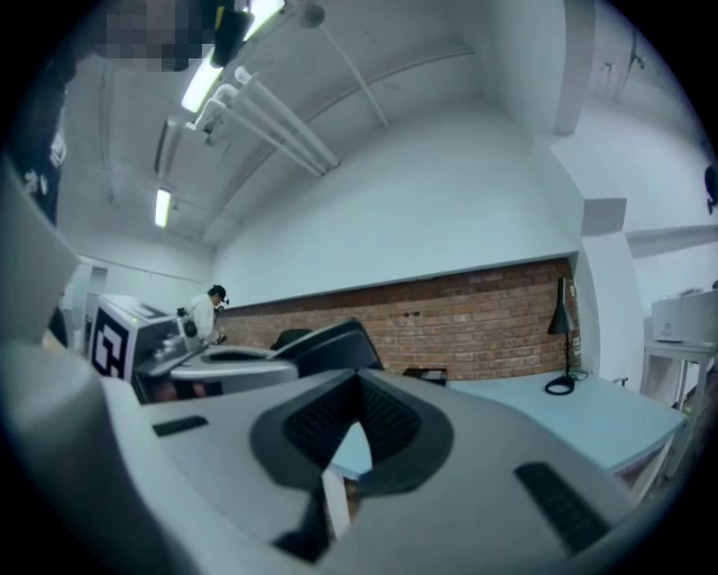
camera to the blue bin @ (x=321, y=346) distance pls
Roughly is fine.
I don't see any blue bin in this image.

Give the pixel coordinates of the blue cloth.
No blue cloth in view, so I can't say.

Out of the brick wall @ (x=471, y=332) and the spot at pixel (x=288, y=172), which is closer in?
the brick wall @ (x=471, y=332)

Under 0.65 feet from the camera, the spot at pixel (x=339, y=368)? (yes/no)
yes

